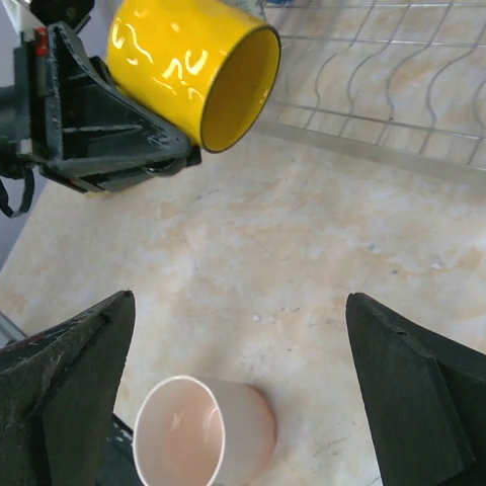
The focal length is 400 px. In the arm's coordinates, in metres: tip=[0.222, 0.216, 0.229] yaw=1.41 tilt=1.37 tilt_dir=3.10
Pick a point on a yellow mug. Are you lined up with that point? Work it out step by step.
Yellow mug: pixel (197, 61)
Where the gripper would land, going straight down: (379, 375)
Offset right in the picture ≈ -0.030 m
Offset up in the picture ≈ 0.146 m
Picture right, in the arm's axes = (cos(yaw), sin(yaw)) = (cos(1.41), sin(1.41)) = (0.160, 0.987)
Picture up, in the arm's axes = (-sin(yaw), cos(yaw)) = (-0.987, 0.160)
Move = offset right · picture right + offset up · picture up = -0.030 · (0.160, 0.987) + 0.146 · (-0.987, 0.160) = (-0.149, -0.006) m
New position = tip + move = (0.222, 0.216) + (-0.149, -0.006) = (0.073, 0.210) m
Distance to move = √((-0.149)² + (-0.006)²) = 0.149 m
Lined up (within 0.02 m)? 0.149 ≥ 0.02, so no
